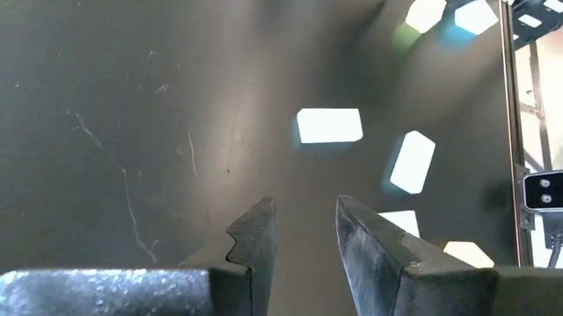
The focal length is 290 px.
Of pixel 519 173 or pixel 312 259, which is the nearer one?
pixel 312 259

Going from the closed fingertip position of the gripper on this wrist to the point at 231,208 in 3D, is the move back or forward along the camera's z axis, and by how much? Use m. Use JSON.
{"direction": "forward", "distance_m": 0.128}

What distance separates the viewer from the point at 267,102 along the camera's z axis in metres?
0.27

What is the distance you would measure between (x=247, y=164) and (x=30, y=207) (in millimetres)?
157

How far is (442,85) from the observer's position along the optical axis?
13.92 inches

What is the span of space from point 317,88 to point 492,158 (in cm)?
24.3

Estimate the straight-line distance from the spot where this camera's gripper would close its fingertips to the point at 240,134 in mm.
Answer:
160

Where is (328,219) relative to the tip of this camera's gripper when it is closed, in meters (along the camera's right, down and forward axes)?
(0.032, 0.035, 0.153)

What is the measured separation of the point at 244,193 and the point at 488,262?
9.39 inches

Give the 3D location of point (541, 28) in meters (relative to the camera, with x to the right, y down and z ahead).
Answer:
(0.521, -0.267, 0.570)

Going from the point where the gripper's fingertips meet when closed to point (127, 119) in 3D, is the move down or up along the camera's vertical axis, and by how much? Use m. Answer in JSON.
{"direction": "up", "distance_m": 0.052}

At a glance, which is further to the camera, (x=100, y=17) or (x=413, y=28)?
(x=413, y=28)

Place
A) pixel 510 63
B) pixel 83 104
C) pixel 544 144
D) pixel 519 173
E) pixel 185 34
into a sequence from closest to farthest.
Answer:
pixel 83 104 < pixel 185 34 < pixel 519 173 < pixel 510 63 < pixel 544 144

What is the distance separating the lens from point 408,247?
0.217ft

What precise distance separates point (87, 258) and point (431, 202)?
31.6 centimetres

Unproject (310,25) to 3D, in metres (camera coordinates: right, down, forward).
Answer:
(0.029, -0.149, 0.311)

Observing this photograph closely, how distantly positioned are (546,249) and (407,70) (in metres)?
0.26

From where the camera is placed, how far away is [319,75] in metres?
0.30

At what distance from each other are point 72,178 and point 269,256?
7.79 inches

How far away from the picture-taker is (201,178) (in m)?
0.24

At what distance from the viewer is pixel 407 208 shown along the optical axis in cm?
29.3

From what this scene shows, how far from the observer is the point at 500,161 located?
35.4 centimetres

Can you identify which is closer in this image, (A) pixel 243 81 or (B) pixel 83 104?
(B) pixel 83 104

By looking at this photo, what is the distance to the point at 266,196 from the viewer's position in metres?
0.25

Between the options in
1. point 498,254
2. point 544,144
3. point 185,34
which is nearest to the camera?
point 185,34

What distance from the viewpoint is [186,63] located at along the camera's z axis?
25.6cm

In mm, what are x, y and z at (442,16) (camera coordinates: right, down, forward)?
(214, -195, 380)
